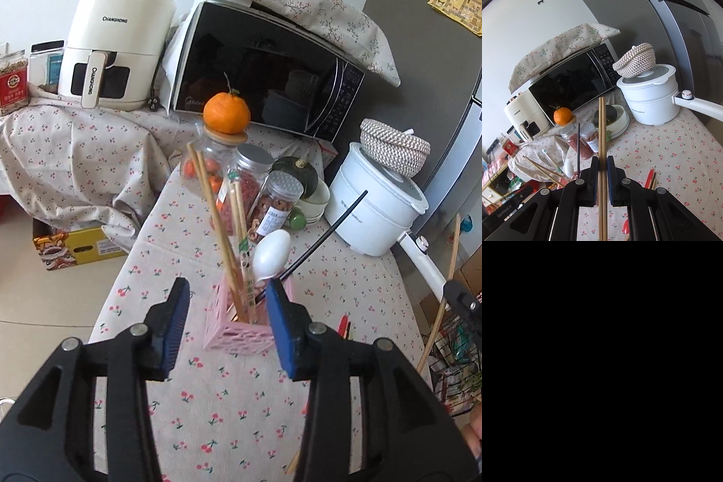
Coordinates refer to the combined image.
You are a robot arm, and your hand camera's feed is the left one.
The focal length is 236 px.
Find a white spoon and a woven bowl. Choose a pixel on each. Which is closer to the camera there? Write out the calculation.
White spoon: pixel (271, 252), depth ≈ 22.5 cm
Woven bowl: pixel (394, 146), depth ≈ 36.4 cm
Comparison: 22.5 < 36.4
Closer: white spoon
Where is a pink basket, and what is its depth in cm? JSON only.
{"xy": [237, 331], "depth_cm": 20.1}
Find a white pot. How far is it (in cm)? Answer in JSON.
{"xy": [374, 211], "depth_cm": 39.4}
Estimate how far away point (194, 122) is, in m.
0.491
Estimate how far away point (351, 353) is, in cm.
6.7
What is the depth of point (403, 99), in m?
0.487
